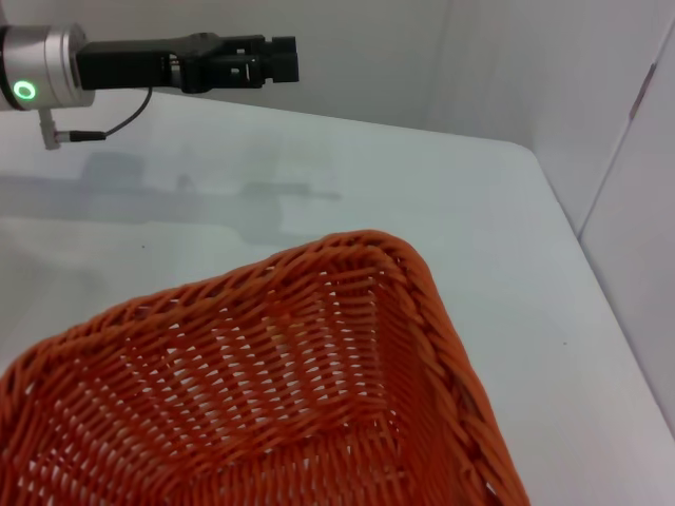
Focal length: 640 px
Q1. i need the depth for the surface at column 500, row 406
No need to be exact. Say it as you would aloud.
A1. Seventeen inches.

